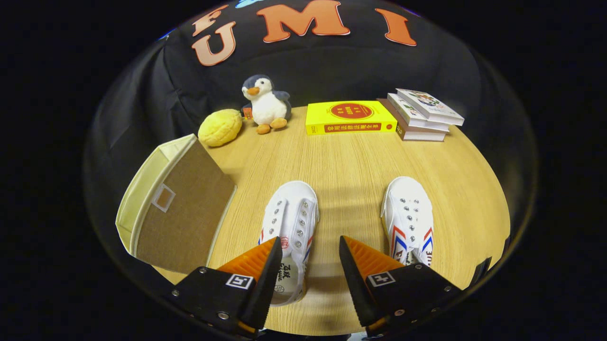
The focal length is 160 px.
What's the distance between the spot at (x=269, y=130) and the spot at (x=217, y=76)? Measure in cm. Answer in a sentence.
The straight-line distance between the spot at (x=269, y=130) and the spot at (x=217, y=76) is 58.5 cm.

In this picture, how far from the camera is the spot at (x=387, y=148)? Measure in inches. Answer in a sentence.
The distance between the lens and the spot at (x=387, y=148) is 13.7 in.

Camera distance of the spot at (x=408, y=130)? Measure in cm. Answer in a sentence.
Measured from the camera, the spot at (x=408, y=130) is 33.3 cm away.

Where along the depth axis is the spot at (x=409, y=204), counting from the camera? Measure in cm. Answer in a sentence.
Measured from the camera, the spot at (x=409, y=204) is 19.3 cm away.

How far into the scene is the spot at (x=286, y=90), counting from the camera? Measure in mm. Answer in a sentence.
The spot at (x=286, y=90) appears at a camera distance of 616 mm.

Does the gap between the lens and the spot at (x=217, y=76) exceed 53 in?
No.

